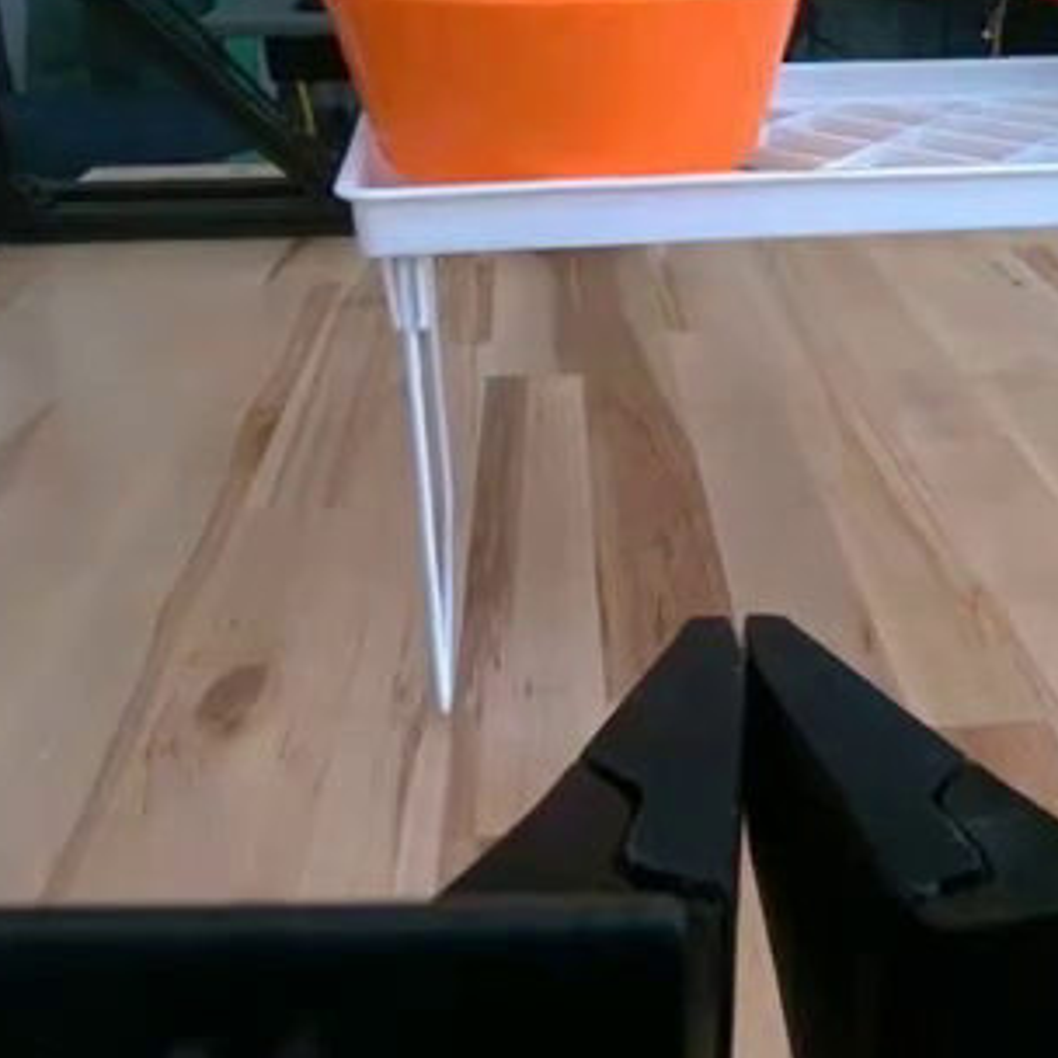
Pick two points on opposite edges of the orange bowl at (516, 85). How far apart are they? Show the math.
Physical span ≈ 10.4 cm
Opposite edges: (353, 78), (774, 78)
Apparent span = 774 - 353 = 421 px
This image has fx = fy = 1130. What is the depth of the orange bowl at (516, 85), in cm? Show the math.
Distance from the camera = focal length * physical span / apparent span = 1130 * 10.4 / 421 = 27.9 cm
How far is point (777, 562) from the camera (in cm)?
39.5
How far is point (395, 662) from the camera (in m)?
0.348
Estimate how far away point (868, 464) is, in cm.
45.8
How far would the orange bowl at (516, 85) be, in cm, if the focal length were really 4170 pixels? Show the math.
Distance from the camera = focal length * physical span / apparent span = 4170 * 10.4 / 421 = 103.0 cm
